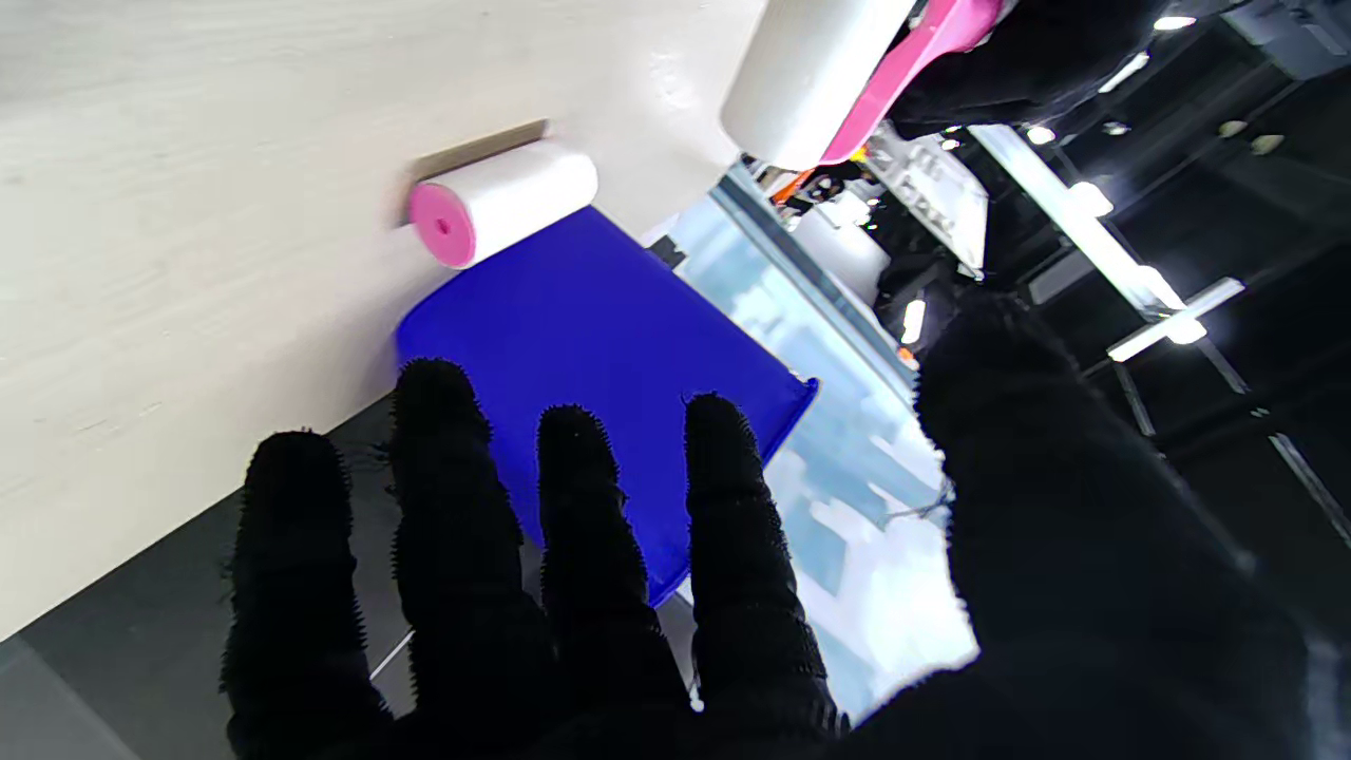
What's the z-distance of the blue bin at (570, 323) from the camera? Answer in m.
~0.408 m.
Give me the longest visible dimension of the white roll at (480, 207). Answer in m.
~0.103 m.
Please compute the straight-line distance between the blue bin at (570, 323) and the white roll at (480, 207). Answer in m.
~0.142 m.
